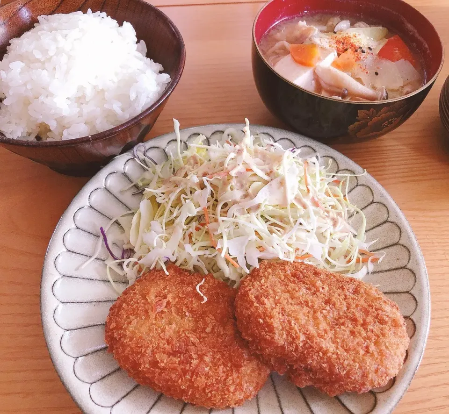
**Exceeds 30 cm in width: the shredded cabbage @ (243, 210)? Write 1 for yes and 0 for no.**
0

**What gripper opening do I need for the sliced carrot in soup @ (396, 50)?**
2.3 cm.

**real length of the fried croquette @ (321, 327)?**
9.1 cm.

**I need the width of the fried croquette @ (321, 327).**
6.0 cm.

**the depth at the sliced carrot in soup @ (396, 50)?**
36.3 cm.

